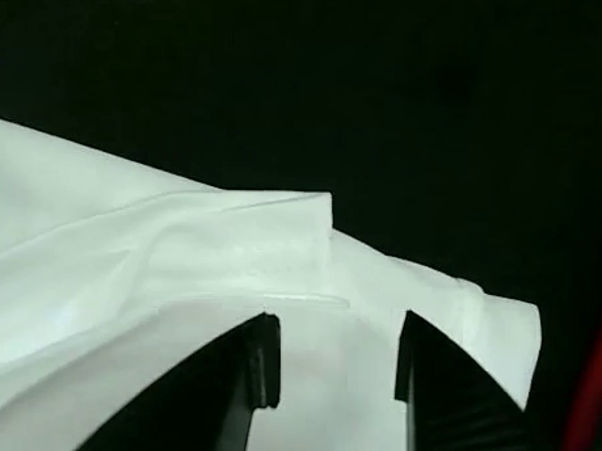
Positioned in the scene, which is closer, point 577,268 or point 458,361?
point 458,361

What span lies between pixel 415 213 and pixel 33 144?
11.0 cm

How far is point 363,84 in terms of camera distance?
0.554 ft

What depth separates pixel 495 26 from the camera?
0.167m

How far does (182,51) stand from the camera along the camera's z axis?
16.8cm

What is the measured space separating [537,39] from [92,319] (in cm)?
14.5

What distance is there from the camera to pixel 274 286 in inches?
6.49

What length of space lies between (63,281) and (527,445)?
12.3 cm

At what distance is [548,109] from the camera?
170 mm

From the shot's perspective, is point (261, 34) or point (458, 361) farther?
point (261, 34)

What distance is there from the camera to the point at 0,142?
0.167 metres

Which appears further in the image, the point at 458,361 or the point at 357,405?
the point at 357,405

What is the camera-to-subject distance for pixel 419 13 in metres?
0.166

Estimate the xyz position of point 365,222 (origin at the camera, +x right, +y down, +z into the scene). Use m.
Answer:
(0.019, -0.001, 0.175)

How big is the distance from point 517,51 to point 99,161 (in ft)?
0.397

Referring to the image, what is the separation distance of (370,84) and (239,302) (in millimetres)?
71

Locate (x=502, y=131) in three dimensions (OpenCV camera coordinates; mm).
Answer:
(58, -27, 171)

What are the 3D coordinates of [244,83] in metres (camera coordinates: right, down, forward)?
(-0.016, -0.040, 0.169)

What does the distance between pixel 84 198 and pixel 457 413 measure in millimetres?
112

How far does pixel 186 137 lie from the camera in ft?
0.562

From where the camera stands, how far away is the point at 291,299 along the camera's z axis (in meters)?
0.166
